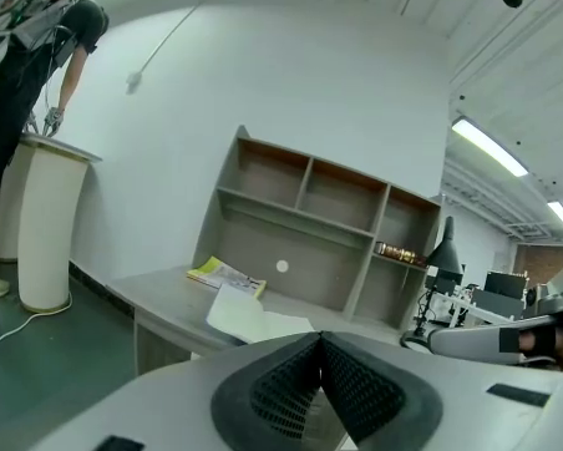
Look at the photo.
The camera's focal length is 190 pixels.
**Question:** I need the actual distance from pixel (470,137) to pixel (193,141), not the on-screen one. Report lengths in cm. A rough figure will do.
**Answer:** about 234 cm

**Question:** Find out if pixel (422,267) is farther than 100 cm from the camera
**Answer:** no

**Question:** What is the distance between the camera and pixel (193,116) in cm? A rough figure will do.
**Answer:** about 96 cm

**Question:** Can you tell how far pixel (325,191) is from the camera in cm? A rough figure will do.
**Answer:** about 80 cm

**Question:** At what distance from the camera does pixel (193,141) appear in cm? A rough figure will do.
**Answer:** about 94 cm

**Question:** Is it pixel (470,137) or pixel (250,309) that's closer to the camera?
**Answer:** pixel (250,309)

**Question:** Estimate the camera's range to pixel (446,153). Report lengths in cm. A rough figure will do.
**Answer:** about 204 cm

